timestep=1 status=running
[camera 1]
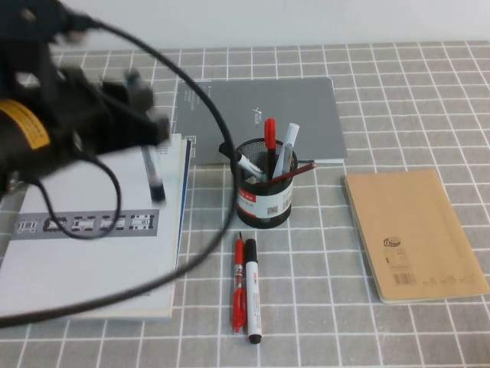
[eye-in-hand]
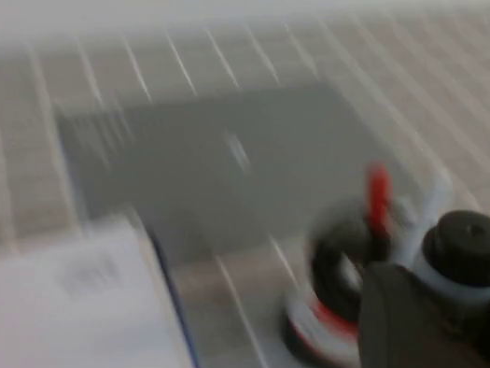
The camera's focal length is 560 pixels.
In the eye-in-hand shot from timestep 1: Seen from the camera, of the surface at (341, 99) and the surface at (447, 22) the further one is the surface at (447, 22).
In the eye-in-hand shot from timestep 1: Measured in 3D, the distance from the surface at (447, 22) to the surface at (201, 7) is 32.8 cm.
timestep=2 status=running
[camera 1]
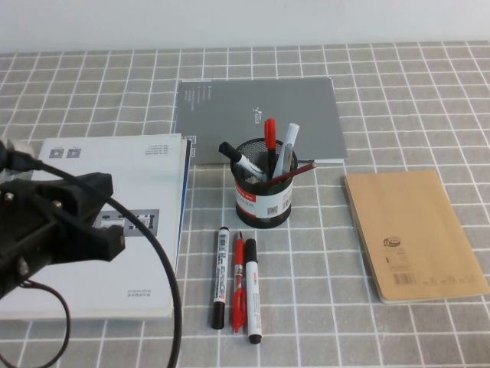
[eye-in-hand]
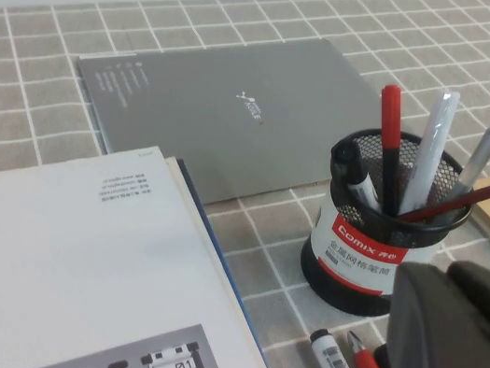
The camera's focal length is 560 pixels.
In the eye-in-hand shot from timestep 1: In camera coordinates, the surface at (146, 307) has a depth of 34.0 cm.
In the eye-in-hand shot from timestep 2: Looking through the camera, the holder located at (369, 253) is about 35.4 cm away.
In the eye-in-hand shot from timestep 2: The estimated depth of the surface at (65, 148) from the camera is 46.8 cm.
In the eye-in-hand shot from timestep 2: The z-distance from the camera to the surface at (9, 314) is 29.7 cm.
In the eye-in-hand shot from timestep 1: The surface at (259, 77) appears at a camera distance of 60.6 cm.
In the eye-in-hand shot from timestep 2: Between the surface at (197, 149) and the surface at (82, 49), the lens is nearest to the surface at (197, 149).
